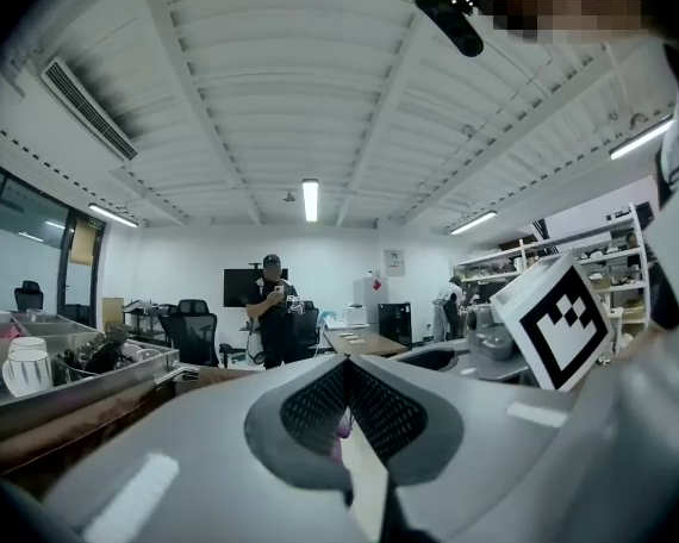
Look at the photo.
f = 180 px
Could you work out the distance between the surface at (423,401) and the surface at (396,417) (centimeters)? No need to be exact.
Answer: Straight line: 2 cm.
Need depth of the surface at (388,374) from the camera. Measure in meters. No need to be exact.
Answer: The camera is 0.08 m from the surface at (388,374).
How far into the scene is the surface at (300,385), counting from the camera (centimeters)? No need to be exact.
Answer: The camera is 7 cm from the surface at (300,385).
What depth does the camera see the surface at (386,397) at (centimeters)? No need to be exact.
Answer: Somewhere near 7 cm.
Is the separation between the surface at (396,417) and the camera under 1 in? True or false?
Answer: False
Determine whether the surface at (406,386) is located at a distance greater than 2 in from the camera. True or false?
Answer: True
